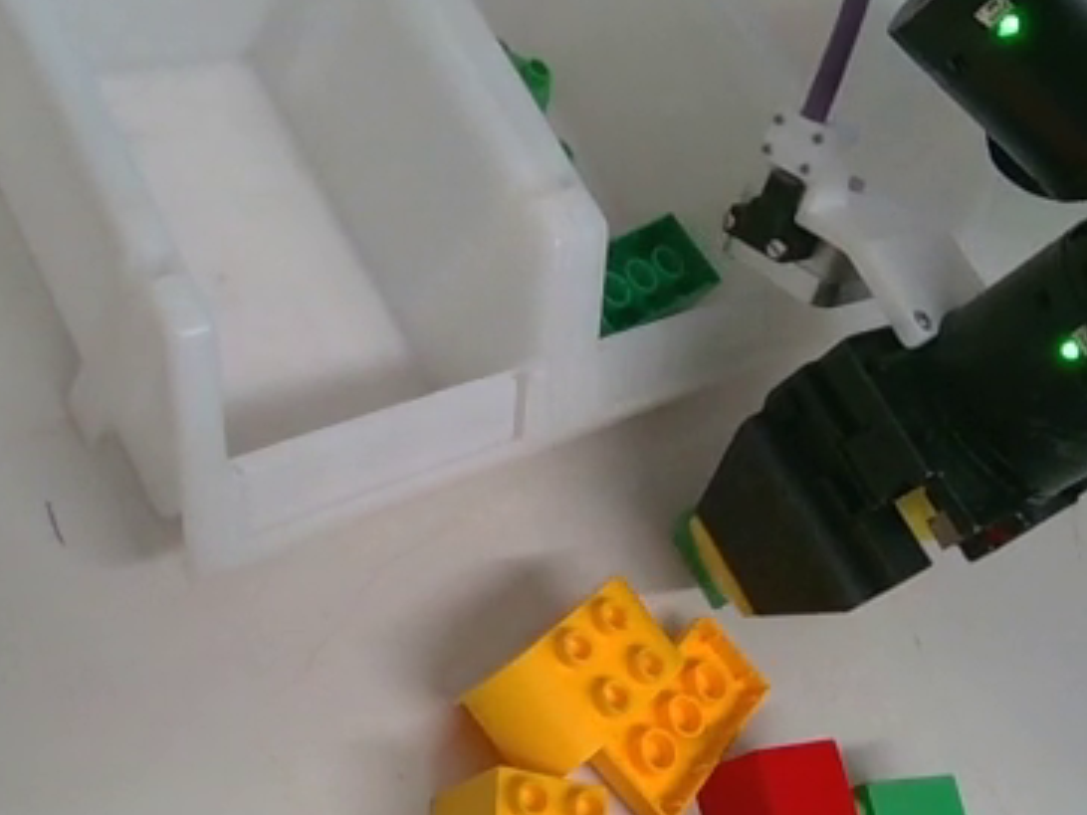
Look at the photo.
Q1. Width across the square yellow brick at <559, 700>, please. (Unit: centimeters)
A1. 3.1 centimeters

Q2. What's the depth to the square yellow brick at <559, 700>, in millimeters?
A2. 300 millimeters

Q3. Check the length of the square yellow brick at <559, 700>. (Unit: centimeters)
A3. 5.4 centimeters

